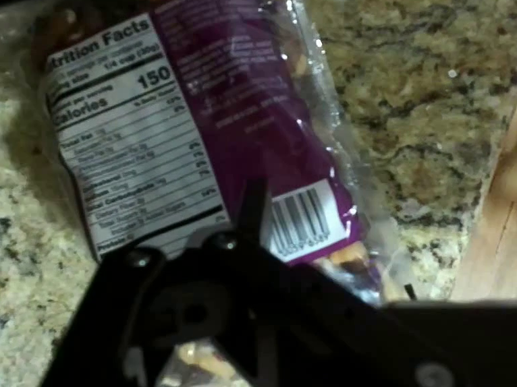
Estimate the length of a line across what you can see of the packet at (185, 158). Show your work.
Real span ≈ 12.2 cm
Endpoints: (71, 201), (337, 102)
Span in the image = √((337 - 71)² + (201 - 102)²) = 284 px
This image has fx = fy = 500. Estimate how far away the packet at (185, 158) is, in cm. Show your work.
Depth = focal length × real span / span in the image = 500 × 12.2 / 284 = 21.5 cm
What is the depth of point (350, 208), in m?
0.202
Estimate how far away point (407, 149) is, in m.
0.242
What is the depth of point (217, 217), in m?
0.199
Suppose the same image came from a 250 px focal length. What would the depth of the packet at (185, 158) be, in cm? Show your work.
Depth = focal length × real span / span in the image = 250 × 12.2 / 284 = 10.7 cm
